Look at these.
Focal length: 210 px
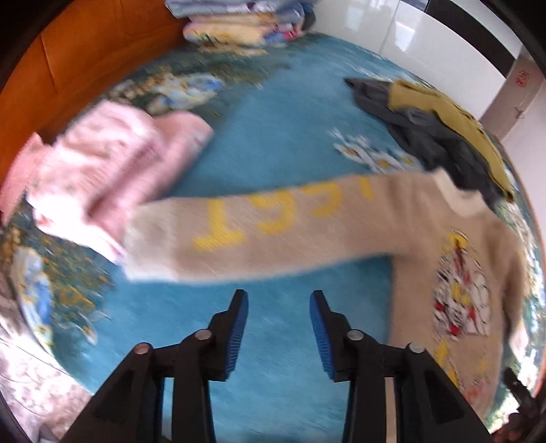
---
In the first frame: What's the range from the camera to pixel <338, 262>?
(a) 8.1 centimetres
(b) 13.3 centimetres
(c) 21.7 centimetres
c
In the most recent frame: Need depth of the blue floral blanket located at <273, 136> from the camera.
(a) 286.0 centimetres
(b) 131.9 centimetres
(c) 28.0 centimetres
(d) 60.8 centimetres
c
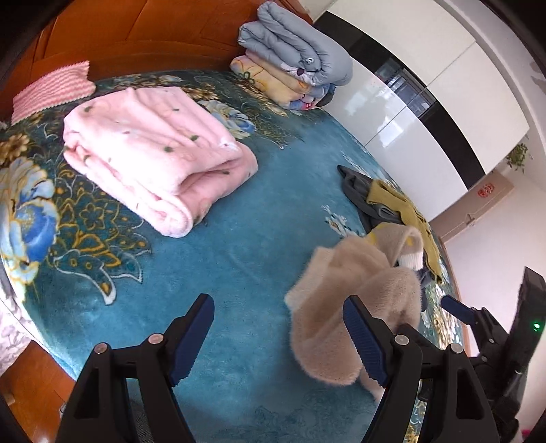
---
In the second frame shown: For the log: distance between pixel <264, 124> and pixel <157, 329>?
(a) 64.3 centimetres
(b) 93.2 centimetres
a
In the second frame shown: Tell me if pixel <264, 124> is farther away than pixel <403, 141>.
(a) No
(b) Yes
a
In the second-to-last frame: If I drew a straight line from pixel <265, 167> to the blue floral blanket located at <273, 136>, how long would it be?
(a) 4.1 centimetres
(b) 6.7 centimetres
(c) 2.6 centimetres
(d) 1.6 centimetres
b
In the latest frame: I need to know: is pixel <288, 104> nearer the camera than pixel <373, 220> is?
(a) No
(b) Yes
a
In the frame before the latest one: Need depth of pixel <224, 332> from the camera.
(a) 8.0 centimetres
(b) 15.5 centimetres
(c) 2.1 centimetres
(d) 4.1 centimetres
a
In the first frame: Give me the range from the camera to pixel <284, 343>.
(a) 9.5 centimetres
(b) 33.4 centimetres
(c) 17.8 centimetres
c
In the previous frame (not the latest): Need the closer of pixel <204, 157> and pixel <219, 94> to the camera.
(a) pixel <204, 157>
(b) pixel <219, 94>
a
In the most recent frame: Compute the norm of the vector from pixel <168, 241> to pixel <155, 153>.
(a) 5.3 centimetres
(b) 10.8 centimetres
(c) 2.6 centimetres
b
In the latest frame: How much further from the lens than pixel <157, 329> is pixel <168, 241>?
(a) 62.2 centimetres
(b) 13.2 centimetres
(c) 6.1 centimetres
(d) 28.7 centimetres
c
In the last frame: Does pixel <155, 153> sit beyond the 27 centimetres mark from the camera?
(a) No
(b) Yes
a
